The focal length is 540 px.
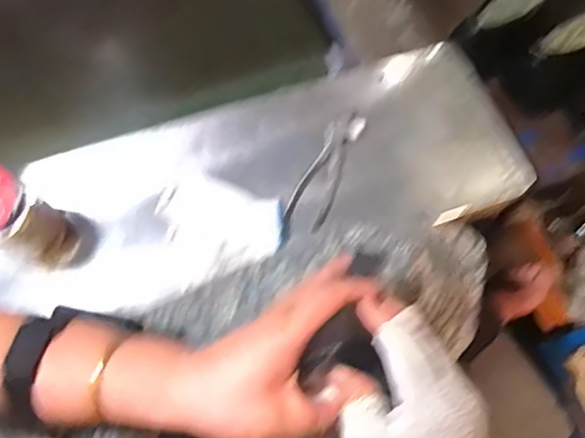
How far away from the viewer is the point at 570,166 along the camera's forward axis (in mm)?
731

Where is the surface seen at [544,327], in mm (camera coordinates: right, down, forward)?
(551, 237, 1174)

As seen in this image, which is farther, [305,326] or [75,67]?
[75,67]

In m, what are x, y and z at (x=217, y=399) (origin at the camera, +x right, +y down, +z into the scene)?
(-0.045, 0.109, 0.321)

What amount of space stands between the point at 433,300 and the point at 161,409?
275 millimetres

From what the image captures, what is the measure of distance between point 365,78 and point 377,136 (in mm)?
87

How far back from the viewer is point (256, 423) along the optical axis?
318 mm

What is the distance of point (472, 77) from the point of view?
2.284 ft

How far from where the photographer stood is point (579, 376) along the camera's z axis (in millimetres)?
1011

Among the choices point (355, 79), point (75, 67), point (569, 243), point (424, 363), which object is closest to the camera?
point (424, 363)

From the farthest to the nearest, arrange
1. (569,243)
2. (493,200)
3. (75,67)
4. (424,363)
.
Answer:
(569,243)
(75,67)
(493,200)
(424,363)

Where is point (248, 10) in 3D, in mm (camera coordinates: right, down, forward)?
(-83, -396, 1015)

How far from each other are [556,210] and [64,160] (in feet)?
2.667

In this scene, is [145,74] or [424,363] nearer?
[424,363]

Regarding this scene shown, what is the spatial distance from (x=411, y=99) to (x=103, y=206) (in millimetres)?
401

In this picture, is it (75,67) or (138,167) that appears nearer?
(138,167)

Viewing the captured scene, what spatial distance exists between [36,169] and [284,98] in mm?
310

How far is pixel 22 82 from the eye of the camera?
0.941 m

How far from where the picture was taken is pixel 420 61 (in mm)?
698

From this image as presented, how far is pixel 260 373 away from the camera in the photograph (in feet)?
1.064

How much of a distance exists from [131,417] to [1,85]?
81.2cm

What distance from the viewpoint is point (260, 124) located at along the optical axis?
25.56 inches

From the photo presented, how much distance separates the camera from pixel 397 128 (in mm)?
672
